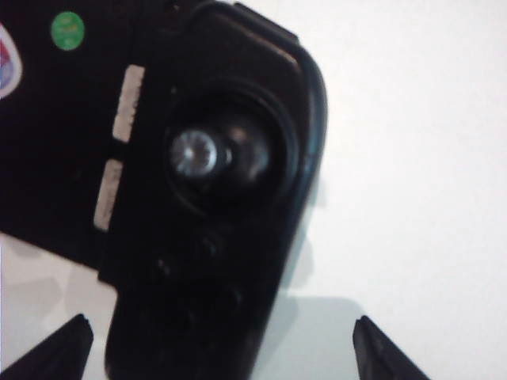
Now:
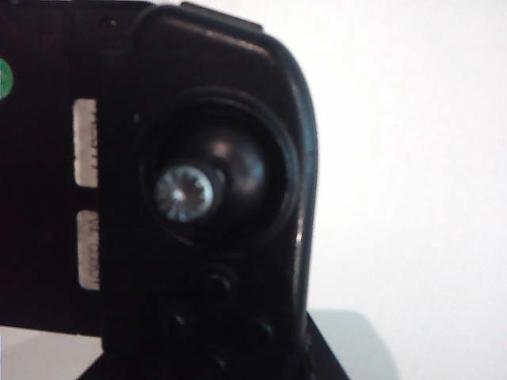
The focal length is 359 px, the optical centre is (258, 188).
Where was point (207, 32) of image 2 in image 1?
moved
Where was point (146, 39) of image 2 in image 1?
moved
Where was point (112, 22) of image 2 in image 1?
moved
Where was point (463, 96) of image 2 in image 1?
out of view
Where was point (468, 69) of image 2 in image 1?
out of view
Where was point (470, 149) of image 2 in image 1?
out of view
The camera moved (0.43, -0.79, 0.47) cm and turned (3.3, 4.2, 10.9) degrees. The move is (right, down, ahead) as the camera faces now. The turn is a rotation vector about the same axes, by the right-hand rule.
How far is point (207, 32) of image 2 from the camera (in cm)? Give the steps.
Match in image 1: it moved, so can't triangulate
Estimated depth: about 7.0 cm
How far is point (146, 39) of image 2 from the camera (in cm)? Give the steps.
Match in image 1: it moved, so can't triangulate
Estimated depth: about 7.1 cm
